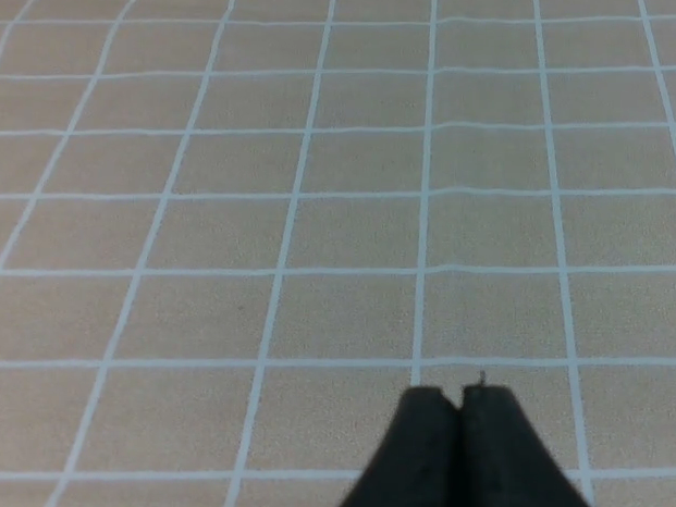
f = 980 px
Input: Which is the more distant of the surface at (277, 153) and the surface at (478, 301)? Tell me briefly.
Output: The surface at (277, 153), I'd say.
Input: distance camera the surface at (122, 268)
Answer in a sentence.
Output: The depth is 32.9 centimetres.
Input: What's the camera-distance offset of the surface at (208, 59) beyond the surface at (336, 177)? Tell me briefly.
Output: About 6.1 centimetres.
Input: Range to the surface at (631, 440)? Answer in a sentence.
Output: The surface at (631, 440) sits about 26.2 centimetres away.
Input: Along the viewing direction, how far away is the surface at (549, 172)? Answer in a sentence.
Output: It's 34.3 centimetres away.
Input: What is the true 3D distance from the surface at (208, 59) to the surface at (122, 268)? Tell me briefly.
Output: approx 12.0 centimetres
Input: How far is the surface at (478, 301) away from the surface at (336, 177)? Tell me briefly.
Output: Around 7.8 centimetres.
